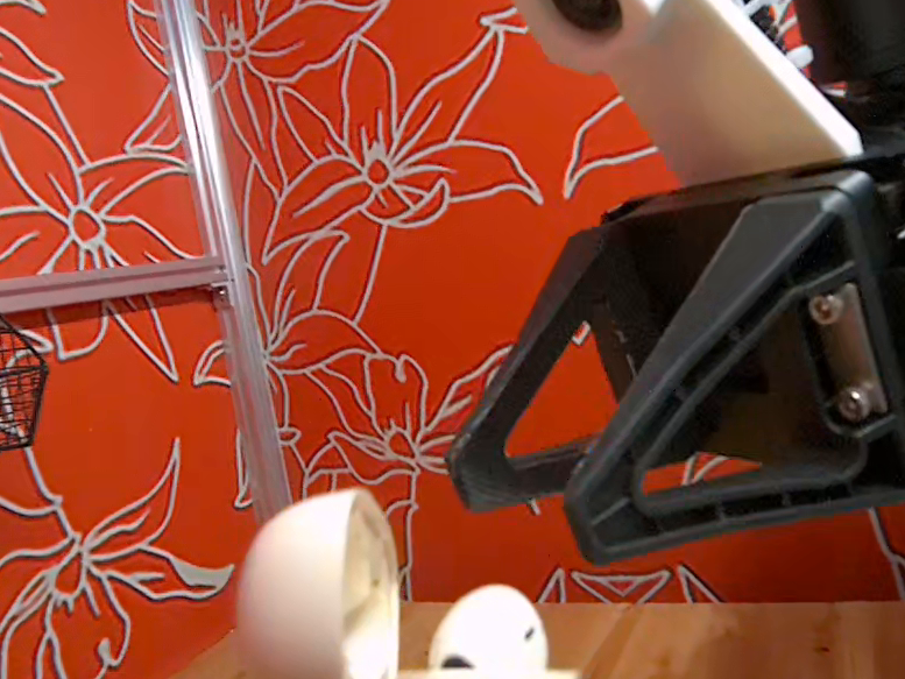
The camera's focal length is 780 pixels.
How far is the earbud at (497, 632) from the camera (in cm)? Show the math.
Real size ≈ 1.1 cm
Edge pixels: (435, 632), (544, 632)
Apparent size = 544 - 435 = 109 px
Distance from the camera = focal length · real size / apparent size = 780 · 1.1 / 109 = 7.9 cm
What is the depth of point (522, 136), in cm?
82.7
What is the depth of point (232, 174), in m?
0.999
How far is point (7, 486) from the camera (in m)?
0.731
